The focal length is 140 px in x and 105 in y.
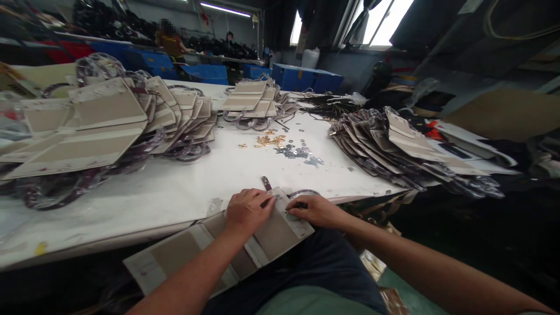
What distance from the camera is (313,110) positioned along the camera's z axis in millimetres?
1127

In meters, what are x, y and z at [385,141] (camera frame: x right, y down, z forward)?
(0.466, -0.103, 0.643)

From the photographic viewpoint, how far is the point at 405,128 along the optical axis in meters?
0.707

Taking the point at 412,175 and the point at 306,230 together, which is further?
the point at 412,175

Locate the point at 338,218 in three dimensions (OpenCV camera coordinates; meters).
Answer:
(0.102, 0.157, 0.268)

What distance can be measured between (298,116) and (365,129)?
447 mm

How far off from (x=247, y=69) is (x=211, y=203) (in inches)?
183.81

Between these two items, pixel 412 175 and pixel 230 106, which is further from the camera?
pixel 230 106

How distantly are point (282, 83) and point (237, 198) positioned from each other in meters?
2.374

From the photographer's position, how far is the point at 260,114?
66.9cm

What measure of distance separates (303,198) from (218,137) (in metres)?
0.513

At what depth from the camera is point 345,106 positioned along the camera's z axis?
126.5 centimetres

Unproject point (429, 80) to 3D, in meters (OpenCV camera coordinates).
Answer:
(1.235, -0.893, 1.190)

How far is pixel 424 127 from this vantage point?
38.74 inches

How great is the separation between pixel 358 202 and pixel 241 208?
4.420ft

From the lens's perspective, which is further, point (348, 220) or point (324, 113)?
point (324, 113)

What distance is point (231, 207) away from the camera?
1.061 feet

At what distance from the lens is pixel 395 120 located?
0.691m

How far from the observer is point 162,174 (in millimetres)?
416

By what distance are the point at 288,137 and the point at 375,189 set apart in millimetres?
478

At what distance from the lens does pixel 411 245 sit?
0.235 m

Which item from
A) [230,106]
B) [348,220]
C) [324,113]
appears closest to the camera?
[348,220]

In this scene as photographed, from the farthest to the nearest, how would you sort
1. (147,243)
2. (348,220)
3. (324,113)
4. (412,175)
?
(324,113)
(412,175)
(147,243)
(348,220)
